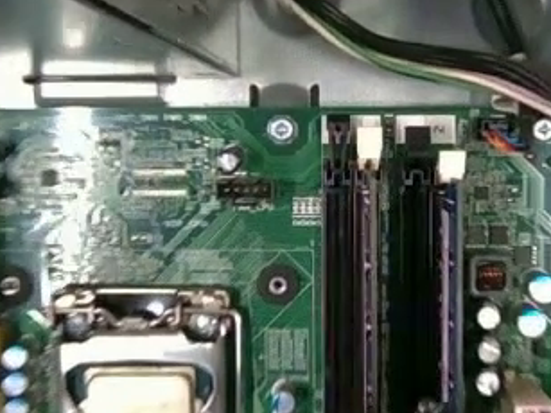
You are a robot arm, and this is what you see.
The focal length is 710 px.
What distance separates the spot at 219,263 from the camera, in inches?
Estimated at 8.0 in.
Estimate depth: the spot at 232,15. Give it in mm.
About 192 mm from the camera.
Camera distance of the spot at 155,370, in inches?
About 8.0 in from the camera.
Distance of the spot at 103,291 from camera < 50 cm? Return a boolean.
True
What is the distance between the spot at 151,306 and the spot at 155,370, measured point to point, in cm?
Approximately 1.8 cm.
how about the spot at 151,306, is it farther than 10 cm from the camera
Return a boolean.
True
